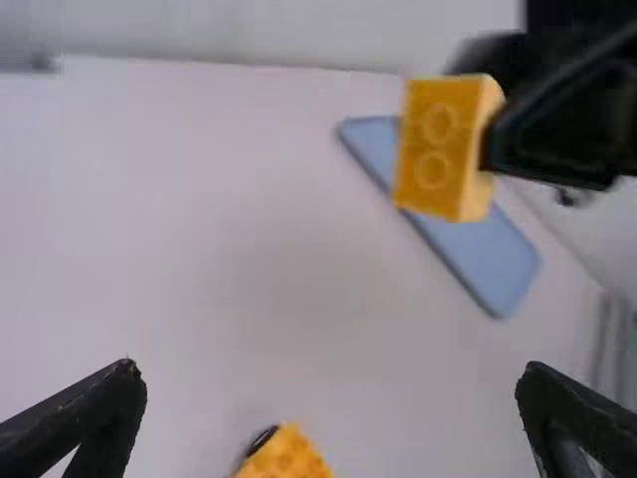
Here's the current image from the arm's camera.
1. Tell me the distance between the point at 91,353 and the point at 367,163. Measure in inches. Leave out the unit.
17
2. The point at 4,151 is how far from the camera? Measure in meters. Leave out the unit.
0.30
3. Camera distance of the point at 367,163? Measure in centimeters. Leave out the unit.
59
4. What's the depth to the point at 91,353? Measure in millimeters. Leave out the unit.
249
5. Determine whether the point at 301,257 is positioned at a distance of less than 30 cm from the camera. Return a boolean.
false
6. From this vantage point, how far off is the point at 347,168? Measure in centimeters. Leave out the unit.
55
